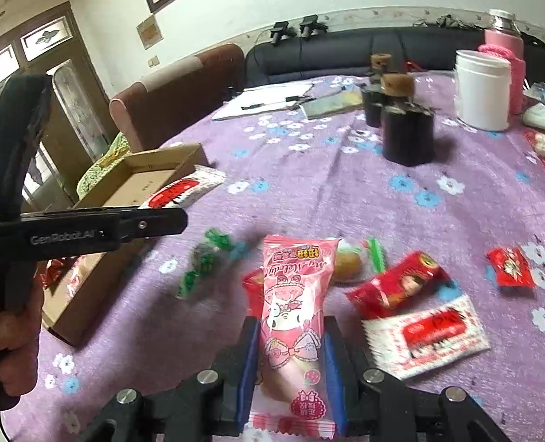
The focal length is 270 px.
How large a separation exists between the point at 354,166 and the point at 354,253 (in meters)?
0.128

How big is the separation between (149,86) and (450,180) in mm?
1474

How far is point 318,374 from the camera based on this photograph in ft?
0.308

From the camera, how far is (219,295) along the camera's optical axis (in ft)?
0.660

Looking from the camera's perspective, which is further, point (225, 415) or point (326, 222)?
point (326, 222)

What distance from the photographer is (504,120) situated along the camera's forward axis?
25.6 centimetres

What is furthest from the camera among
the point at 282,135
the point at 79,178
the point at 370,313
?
the point at 79,178

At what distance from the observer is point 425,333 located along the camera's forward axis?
118 millimetres

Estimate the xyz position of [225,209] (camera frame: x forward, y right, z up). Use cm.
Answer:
(28.6, -4.9, 1.2)

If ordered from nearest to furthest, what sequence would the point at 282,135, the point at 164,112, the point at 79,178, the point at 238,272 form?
the point at 238,272, the point at 282,135, the point at 164,112, the point at 79,178

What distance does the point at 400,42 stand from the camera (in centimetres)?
102.3

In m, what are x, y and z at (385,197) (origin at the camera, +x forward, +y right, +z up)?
(0.228, 0.100, 0.023)

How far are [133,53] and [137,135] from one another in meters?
1.744

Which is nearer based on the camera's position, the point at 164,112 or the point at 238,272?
the point at 238,272

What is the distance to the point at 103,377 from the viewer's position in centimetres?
16.5

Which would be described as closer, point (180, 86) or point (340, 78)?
point (340, 78)

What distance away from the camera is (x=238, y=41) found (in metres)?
1.671

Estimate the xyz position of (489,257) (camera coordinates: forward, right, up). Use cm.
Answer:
(14.6, 15.3, -2.1)

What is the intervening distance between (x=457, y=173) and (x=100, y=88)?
3.693 metres

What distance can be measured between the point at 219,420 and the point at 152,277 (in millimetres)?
206

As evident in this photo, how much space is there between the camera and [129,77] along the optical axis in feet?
7.952

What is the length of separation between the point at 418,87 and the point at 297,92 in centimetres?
29.6

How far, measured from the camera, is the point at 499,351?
10.2cm
